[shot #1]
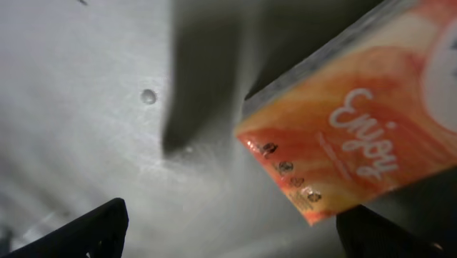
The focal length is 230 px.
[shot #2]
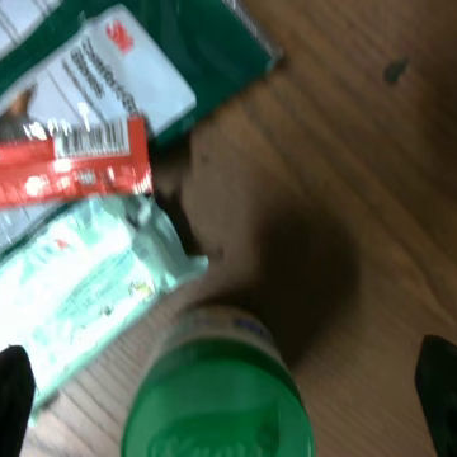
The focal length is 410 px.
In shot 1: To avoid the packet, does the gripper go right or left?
left
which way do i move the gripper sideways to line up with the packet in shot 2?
left
